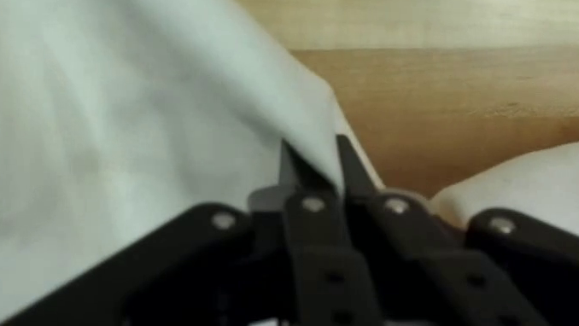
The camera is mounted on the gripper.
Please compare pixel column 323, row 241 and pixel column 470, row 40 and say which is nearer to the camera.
pixel column 323, row 241
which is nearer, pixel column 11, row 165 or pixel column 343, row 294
pixel column 343, row 294
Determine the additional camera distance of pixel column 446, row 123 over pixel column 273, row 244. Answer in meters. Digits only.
0.115
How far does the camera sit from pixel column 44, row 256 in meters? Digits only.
0.211
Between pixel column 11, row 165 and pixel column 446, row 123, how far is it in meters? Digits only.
0.155
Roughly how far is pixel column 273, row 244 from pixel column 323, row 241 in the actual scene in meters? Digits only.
0.013
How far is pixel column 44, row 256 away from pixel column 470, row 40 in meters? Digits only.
0.167
